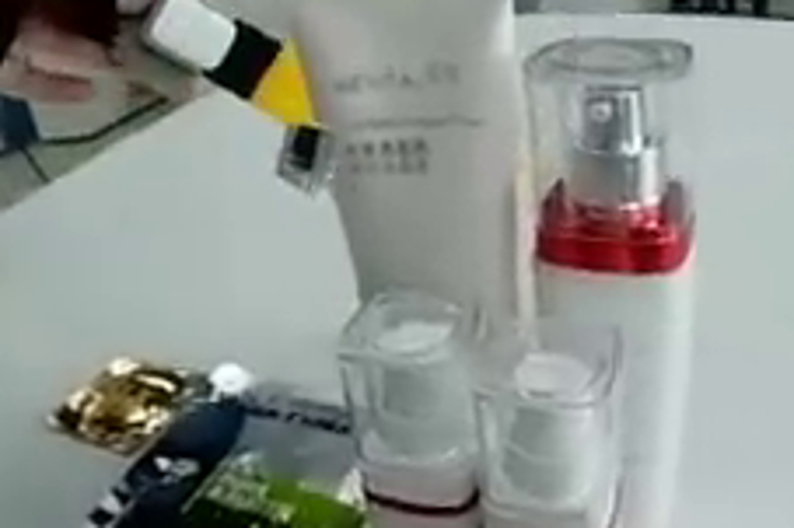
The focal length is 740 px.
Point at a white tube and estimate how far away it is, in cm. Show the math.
Pixel: (407, 47)
Edges: (338, 155), (522, 135)
Apparent size = √((522 - 338)² + (155 - 135)²) = 185 px
True size ≈ 4.9 cm
Depth = focal length × true size / apparent size = 740 × 4.9 / 185 = 19.6 cm
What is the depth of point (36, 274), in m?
0.52
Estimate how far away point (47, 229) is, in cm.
59.9
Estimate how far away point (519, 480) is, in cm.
14.4
